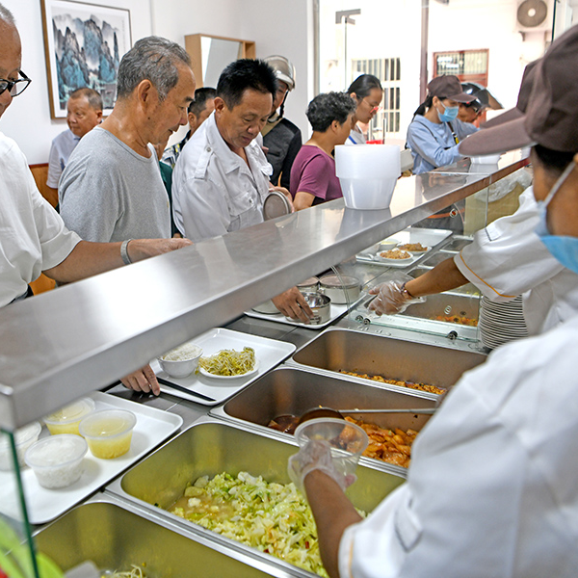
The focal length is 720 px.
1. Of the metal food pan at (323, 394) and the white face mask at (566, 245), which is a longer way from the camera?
the metal food pan
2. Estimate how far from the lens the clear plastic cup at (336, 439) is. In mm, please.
1074 millimeters
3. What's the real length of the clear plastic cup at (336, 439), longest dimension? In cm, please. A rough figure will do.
10 centimeters
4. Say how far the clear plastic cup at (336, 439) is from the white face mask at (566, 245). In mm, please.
455 millimeters
